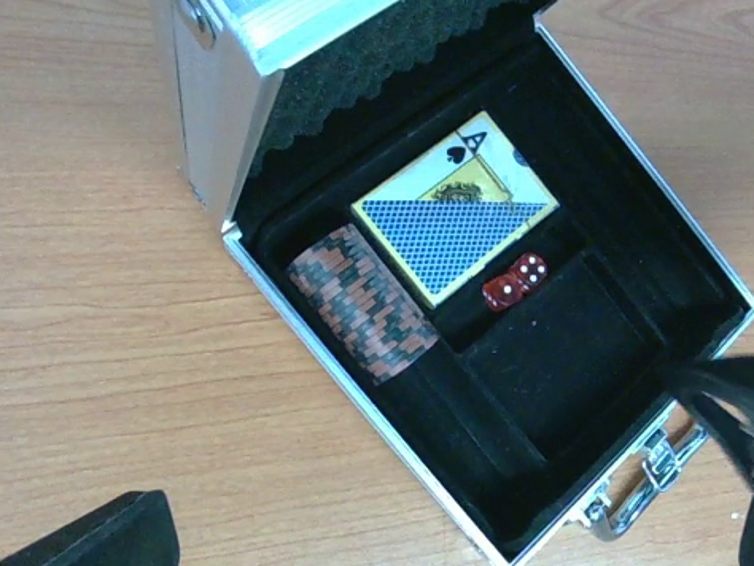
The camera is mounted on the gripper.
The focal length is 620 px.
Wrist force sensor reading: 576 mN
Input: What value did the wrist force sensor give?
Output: The wrist force sensor read 576 mN.
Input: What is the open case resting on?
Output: The open case is resting on a surface with a wood-grain look.
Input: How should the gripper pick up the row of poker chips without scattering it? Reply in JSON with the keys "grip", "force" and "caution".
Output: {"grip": "hold the row by its two ends so the chips stay pressed together", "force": "gentle but steady", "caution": "lift slowly, as the chips may slide apart"}
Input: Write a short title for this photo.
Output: Open Game Case from Above
Input: So if I just push forward from here, do I pass within 1 cm of the blue-and-yellow card pack at pixel (452, 226)?
Output: No
